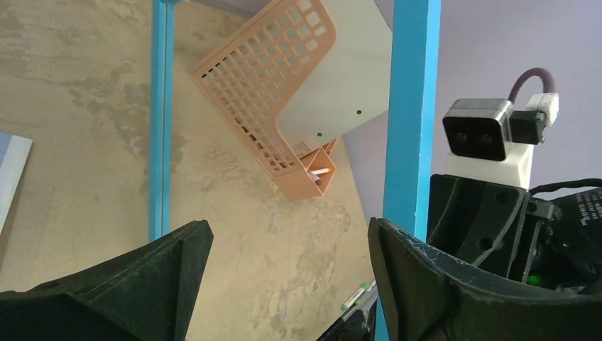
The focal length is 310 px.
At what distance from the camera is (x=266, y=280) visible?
1.826ft

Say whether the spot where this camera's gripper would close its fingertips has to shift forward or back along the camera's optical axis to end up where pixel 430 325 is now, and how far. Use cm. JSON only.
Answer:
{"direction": "back", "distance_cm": 6.4}

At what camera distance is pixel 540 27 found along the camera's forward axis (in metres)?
0.60

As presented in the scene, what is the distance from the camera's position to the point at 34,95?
0.36m

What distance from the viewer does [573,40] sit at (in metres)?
0.57

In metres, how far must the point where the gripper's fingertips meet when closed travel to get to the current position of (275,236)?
0.46

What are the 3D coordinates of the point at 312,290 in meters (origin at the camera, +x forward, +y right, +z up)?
(0.639, 0.013, -0.246)

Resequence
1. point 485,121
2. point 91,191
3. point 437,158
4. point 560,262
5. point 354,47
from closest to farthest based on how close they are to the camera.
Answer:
point 485,121, point 560,262, point 91,191, point 354,47, point 437,158

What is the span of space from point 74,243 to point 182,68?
0.32 meters

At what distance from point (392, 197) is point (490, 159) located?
0.10 metres

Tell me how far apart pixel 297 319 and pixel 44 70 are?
557mm

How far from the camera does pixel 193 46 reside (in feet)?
1.79

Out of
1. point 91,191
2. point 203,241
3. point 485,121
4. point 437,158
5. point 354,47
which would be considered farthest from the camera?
point 437,158

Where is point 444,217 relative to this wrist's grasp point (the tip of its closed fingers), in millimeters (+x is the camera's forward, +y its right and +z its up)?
(66, 105, -6)

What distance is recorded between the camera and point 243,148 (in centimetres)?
58.3

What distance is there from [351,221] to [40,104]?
66.3 cm

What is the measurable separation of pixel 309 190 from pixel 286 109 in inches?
6.34

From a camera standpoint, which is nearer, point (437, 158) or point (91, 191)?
point (91, 191)

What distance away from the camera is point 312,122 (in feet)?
1.86

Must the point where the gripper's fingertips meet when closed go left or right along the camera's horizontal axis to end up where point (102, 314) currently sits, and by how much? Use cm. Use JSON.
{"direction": "left", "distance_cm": 4.0}

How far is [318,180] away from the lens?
580 mm

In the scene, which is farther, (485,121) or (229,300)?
(229,300)

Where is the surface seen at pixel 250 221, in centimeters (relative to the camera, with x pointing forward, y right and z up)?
(55.8, -10.1, -8.7)

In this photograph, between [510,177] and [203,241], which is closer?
[203,241]

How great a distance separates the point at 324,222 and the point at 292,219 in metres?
0.11

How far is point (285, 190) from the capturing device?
633mm

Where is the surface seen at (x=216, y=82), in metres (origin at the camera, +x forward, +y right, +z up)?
(0.518, -0.152, 0.156)
